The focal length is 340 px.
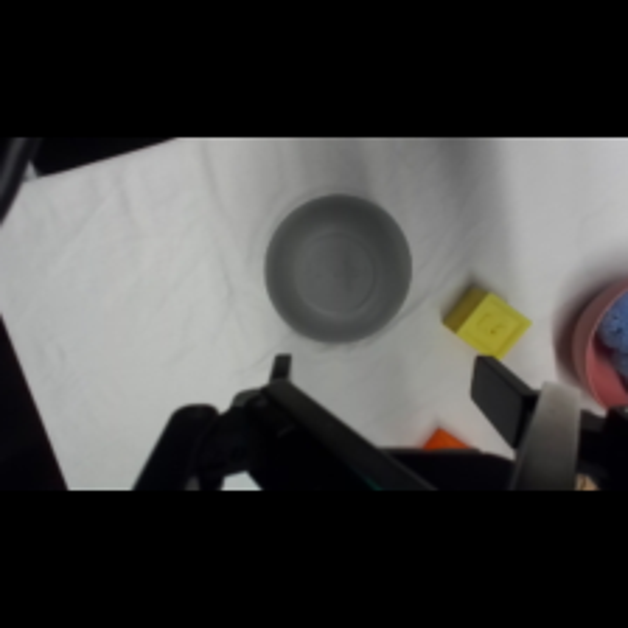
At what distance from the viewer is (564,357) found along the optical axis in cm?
40.0

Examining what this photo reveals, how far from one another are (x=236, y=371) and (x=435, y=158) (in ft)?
1.136

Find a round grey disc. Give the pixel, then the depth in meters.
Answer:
(337,267), 0.346 meters

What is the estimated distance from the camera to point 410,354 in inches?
16.34

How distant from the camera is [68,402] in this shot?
1.521ft

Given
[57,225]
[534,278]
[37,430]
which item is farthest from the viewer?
[37,430]

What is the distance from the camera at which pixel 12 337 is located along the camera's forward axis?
454 mm

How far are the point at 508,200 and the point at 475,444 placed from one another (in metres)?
0.296

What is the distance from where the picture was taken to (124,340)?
17.40 inches

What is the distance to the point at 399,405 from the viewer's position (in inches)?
16.80

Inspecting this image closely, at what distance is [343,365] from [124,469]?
13.46 inches

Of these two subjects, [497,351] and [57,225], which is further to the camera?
[57,225]

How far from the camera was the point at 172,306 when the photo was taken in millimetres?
429

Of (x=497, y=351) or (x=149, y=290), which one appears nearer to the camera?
(x=497, y=351)

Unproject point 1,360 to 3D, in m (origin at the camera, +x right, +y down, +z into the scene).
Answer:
(-0.425, 0.057, 0.459)

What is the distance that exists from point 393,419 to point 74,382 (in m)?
0.428

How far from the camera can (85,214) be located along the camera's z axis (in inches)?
16.45

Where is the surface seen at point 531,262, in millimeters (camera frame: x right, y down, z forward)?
(246, -64, 387)
